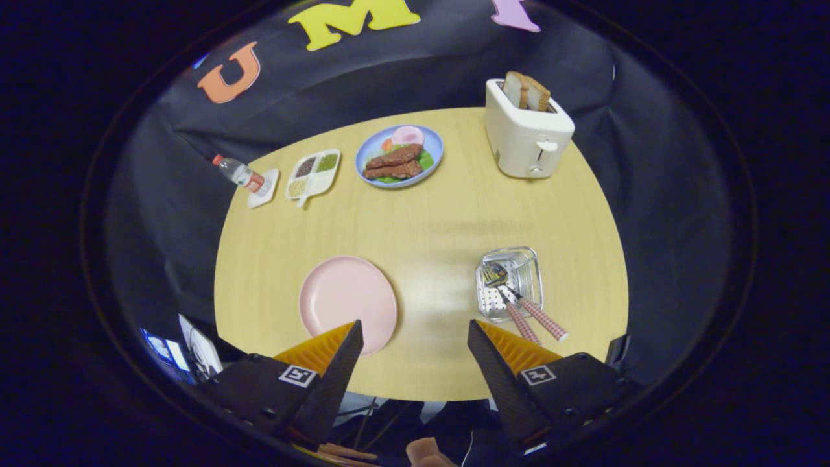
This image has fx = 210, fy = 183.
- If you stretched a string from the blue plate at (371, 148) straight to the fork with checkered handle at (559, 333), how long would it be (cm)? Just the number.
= 55.1
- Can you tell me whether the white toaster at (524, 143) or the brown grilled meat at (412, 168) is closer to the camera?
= white toaster
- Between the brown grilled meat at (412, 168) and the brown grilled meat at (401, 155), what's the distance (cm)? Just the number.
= 4.7
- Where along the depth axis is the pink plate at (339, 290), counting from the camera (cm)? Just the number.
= 36.6
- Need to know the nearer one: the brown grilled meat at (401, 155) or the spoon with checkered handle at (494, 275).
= spoon with checkered handle
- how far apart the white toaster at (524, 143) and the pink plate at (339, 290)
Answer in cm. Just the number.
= 45.0
